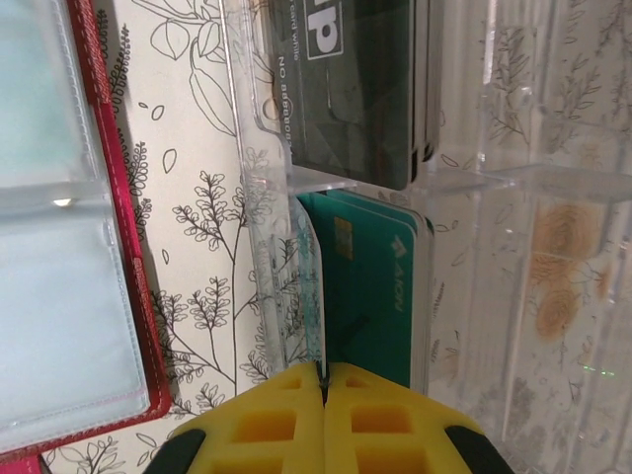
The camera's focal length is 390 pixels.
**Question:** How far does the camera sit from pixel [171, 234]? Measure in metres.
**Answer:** Seen from the camera, pixel [171, 234] lies at a depth of 0.117 m.

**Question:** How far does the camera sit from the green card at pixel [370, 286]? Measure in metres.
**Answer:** Seen from the camera, the green card at pixel [370, 286] lies at a depth of 0.097 m.

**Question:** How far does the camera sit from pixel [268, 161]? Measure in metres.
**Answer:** Seen from the camera, pixel [268, 161] lies at a depth of 0.121 m.

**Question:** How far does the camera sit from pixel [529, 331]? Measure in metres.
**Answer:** Seen from the camera, pixel [529, 331] lies at a depth of 0.197 m.

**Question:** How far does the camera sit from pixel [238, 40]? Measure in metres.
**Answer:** Seen from the camera, pixel [238, 40] lies at a depth of 0.107 m.

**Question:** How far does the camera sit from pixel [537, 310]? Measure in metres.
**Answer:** Seen from the camera, pixel [537, 310] lies at a depth of 0.194 m.

